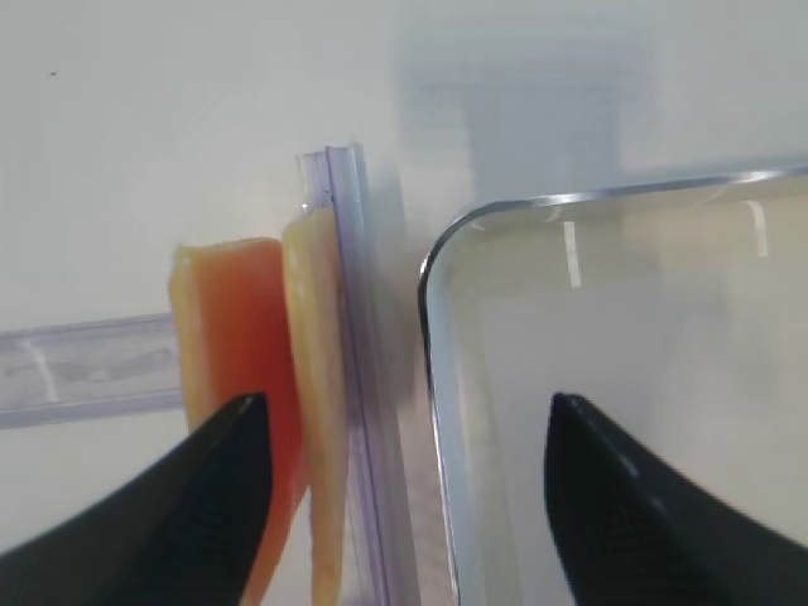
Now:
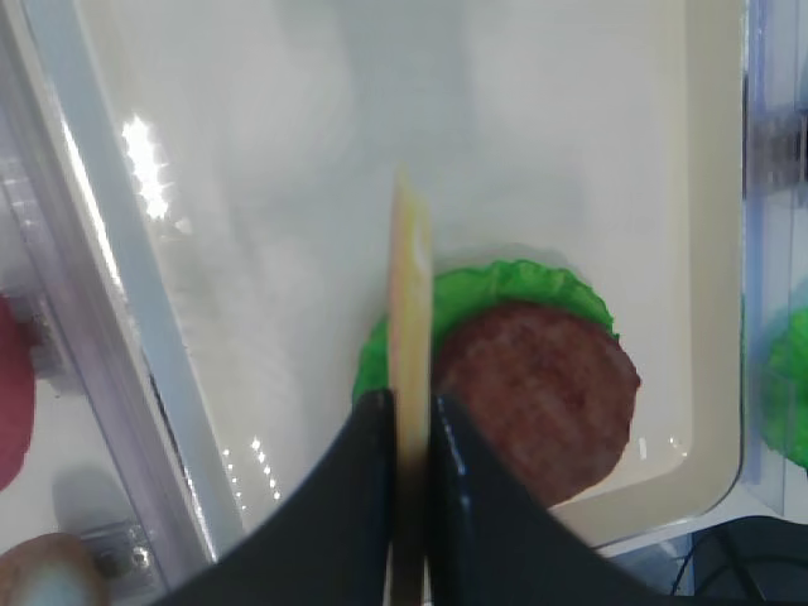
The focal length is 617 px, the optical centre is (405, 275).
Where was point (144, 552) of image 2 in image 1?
out of view
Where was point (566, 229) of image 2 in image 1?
out of view
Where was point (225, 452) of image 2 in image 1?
out of view
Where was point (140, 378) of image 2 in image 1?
out of view
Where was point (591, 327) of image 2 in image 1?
out of view
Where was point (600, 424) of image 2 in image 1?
out of view
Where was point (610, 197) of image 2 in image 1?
out of view
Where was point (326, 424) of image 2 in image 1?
out of view
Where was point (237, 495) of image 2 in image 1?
out of view
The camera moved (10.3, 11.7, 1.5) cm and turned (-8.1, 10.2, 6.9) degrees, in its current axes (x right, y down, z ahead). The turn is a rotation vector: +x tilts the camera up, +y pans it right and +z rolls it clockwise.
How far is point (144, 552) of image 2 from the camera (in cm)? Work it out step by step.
Same point in image 1: out of view, so can't triangulate
Depth by eye ≈ 28.4 cm
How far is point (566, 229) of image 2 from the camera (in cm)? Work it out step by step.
Same point in image 1: out of view, so can't triangulate
Depth by eye ≈ 27.8 cm
